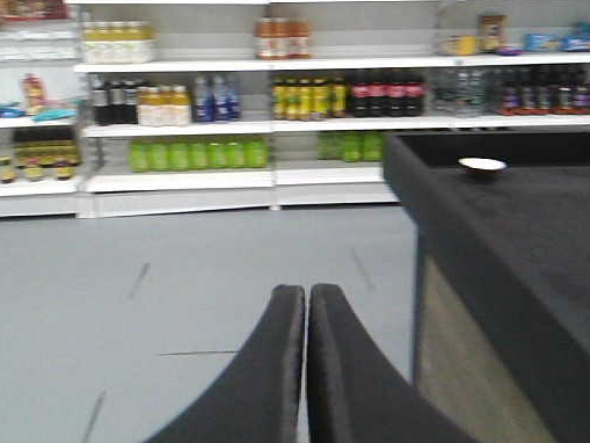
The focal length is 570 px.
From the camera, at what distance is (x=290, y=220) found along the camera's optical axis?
273.2 centimetres

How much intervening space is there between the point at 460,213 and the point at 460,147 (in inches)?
12.62

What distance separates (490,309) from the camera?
535 millimetres

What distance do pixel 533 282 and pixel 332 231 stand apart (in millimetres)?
2031

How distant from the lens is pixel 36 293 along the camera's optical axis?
2180 millimetres

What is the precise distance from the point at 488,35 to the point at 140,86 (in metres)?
1.78

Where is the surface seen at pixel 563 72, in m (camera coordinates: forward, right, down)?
(2.942, 1.403, -0.779)

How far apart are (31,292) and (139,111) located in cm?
96.2

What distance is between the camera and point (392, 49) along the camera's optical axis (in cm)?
287.3

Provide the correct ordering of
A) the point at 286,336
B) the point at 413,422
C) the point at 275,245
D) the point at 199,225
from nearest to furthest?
1. the point at 413,422
2. the point at 286,336
3. the point at 275,245
4. the point at 199,225

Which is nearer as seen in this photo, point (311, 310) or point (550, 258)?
point (311, 310)

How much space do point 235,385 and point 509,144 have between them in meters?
1.23

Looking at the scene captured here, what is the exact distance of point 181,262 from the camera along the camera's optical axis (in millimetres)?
2371

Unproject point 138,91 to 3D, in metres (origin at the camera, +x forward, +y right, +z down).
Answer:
(2.689, -0.736, -0.615)

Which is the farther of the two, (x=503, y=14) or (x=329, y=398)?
(x=503, y=14)

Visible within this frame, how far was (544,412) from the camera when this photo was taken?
1.471 feet

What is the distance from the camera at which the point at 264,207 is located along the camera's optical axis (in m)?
2.84

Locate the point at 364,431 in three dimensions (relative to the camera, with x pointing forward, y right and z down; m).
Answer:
(0.069, 0.008, 0.024)

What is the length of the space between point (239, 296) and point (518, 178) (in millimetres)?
1225

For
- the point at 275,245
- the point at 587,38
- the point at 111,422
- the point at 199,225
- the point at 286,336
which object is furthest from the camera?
the point at 587,38

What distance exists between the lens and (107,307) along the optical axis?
2.08m

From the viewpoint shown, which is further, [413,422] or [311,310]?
[311,310]

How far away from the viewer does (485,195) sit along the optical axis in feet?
2.51
